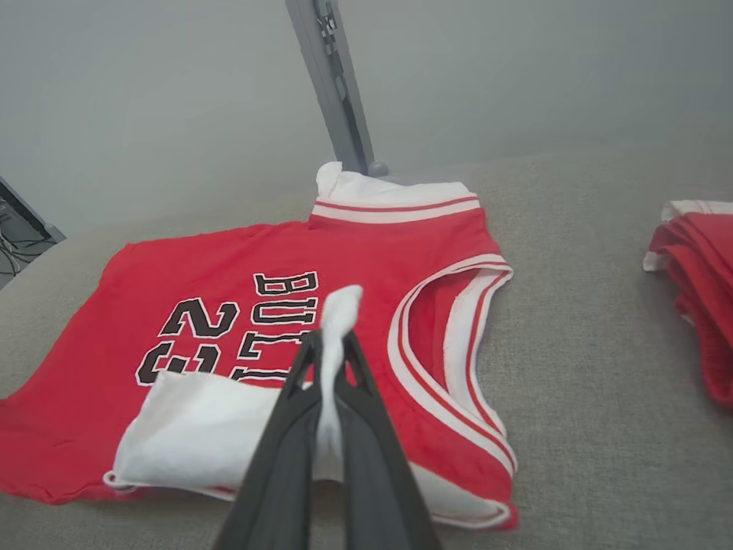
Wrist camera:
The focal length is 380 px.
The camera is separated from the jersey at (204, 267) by 14.4 inches.
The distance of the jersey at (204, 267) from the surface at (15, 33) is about 29.3 inches.
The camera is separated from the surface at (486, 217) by 13.2 inches.
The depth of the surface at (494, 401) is 8.4 inches.
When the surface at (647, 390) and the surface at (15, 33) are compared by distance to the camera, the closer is the surface at (647, 390).
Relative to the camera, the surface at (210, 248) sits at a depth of 15.5 inches.
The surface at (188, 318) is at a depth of 12.4 inches.
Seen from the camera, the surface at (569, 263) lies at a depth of 10.8 inches.
